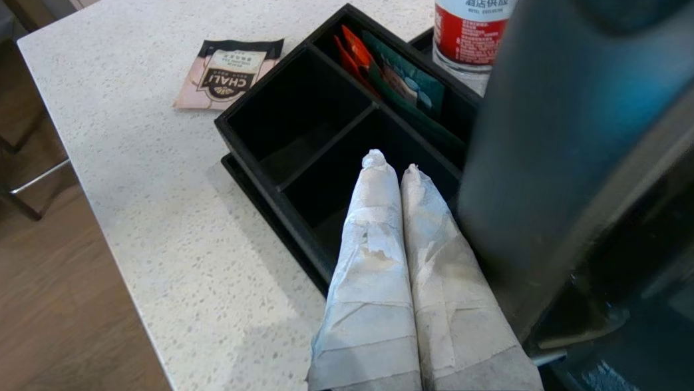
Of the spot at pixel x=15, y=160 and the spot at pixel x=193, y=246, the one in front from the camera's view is the spot at pixel x=193, y=246.
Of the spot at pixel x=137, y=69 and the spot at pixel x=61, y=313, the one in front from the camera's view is the spot at pixel x=137, y=69.
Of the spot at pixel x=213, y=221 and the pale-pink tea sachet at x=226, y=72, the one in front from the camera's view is the spot at pixel x=213, y=221.
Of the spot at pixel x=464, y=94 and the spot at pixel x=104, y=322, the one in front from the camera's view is the spot at pixel x=464, y=94.
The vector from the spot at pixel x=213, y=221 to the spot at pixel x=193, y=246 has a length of 2.3 cm.
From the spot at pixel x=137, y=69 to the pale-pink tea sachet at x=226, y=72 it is 10.3 cm.
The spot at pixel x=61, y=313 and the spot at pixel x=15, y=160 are 66.7 cm apart.
